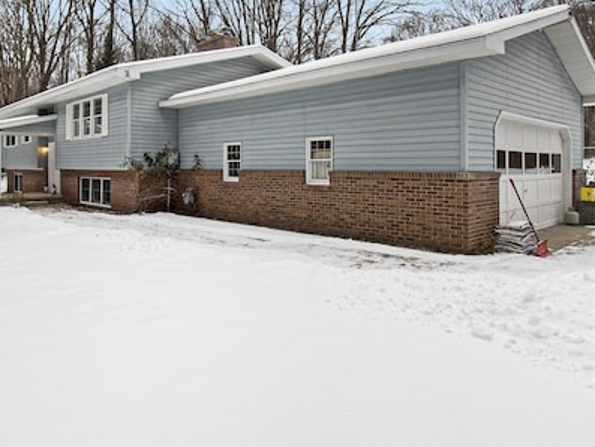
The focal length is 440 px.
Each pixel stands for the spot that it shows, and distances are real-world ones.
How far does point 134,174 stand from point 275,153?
460cm

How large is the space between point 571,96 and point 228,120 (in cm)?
933

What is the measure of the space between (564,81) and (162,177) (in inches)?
449

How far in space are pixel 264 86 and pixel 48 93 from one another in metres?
9.81

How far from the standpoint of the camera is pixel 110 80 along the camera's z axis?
482 inches

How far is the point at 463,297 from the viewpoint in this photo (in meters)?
4.82

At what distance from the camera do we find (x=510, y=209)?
9.07m

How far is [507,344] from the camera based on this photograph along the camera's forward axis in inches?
143

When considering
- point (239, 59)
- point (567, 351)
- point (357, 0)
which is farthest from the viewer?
point (357, 0)

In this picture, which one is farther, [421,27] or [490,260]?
[421,27]

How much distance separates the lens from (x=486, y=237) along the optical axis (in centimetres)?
805

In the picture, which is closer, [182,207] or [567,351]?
[567,351]

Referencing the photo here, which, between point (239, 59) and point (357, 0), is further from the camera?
point (357, 0)

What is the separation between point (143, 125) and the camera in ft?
41.5

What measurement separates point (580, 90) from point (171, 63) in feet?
38.4

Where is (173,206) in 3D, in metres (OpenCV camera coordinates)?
(-3.77, -0.56, 13.25)

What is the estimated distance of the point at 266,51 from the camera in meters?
14.8

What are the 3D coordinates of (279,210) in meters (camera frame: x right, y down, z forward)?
(-0.45, -0.34, 10.54)

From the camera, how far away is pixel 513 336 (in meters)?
3.78

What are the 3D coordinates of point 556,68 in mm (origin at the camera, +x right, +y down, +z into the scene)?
(6436, -3881, 10604)

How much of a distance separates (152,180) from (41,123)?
7.43m

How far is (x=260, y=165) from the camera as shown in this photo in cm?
1097

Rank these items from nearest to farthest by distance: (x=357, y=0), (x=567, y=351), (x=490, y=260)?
(x=567, y=351), (x=490, y=260), (x=357, y=0)
